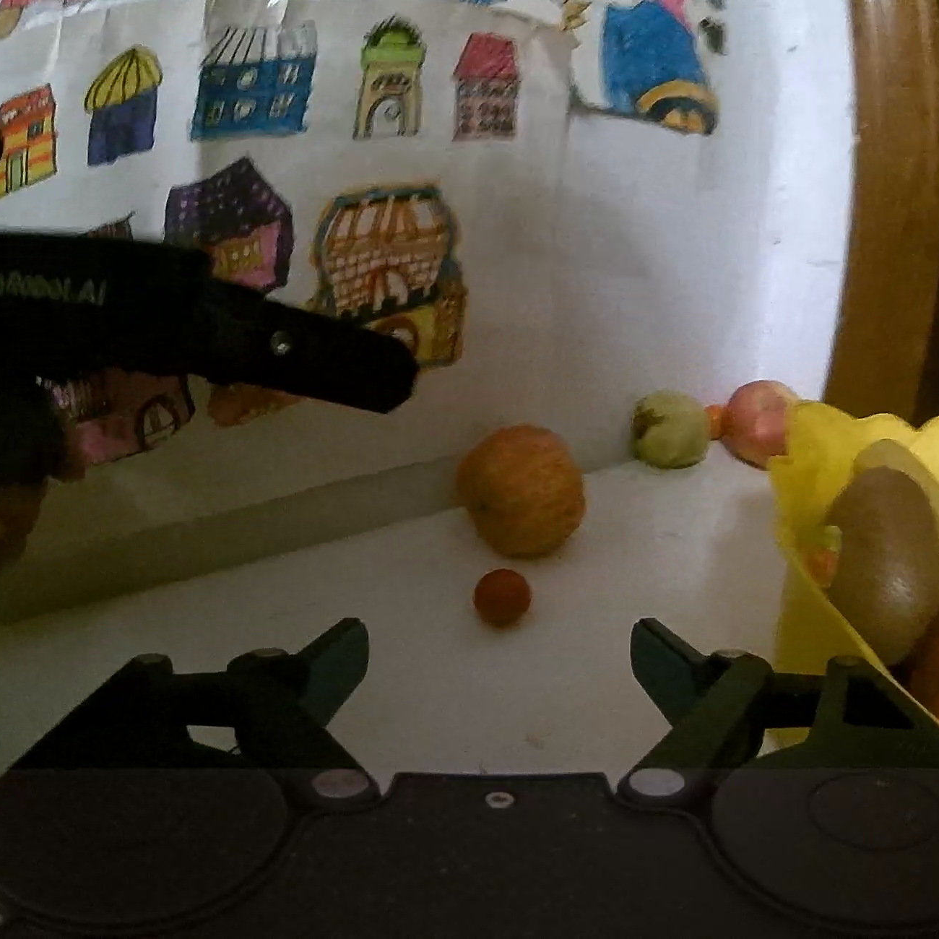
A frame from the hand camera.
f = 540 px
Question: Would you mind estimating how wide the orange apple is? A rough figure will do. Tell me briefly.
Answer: Looks like 0.06 m.

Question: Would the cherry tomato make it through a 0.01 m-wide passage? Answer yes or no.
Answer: No.

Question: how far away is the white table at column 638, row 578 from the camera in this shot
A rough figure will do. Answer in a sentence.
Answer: It's 0.27 m away.

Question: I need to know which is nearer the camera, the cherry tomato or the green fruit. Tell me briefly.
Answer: The cherry tomato, it seems.

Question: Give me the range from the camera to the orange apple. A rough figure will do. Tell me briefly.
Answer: 0.26 m from the camera.

